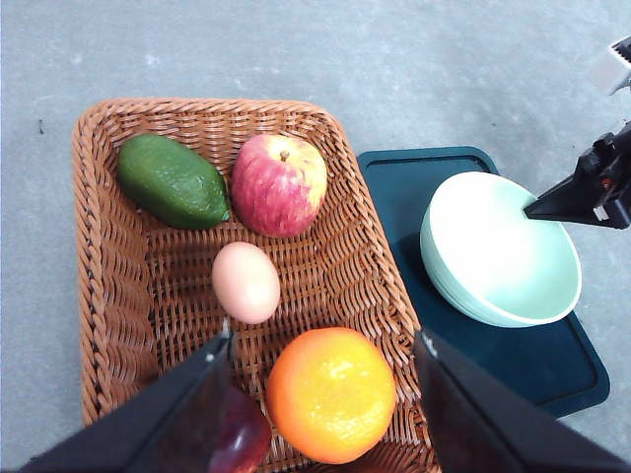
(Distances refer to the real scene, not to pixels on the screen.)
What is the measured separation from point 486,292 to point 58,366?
333mm

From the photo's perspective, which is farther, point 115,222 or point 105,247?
point 115,222

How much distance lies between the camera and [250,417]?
0.238m

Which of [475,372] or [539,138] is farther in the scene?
[539,138]

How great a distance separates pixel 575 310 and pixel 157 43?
1.595 feet

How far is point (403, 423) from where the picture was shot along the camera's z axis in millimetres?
284

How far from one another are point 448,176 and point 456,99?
131mm

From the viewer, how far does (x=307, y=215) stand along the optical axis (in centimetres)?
32.8

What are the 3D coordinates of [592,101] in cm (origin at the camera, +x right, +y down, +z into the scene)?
(36.3, -18.6, 61.9)

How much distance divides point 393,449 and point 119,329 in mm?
181

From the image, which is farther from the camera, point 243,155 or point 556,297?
point 556,297

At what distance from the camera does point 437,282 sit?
342 millimetres

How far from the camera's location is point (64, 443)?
7.5 centimetres

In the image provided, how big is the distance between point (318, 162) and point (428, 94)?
0.879ft

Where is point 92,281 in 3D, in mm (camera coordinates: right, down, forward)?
(-133, 26, 254)

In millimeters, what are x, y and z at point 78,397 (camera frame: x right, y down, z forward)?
(-155, 101, 279)

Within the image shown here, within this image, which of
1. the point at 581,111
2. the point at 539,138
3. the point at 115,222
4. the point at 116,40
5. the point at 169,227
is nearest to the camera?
the point at 115,222

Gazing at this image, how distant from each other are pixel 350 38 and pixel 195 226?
1.132 ft

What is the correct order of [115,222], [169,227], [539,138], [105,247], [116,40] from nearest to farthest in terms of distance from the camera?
[105,247] → [115,222] → [169,227] → [116,40] → [539,138]

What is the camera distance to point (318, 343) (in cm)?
26.8

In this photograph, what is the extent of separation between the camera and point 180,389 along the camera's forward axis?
9.3cm

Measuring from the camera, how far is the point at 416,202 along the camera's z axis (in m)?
0.438

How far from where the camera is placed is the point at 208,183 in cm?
31.6
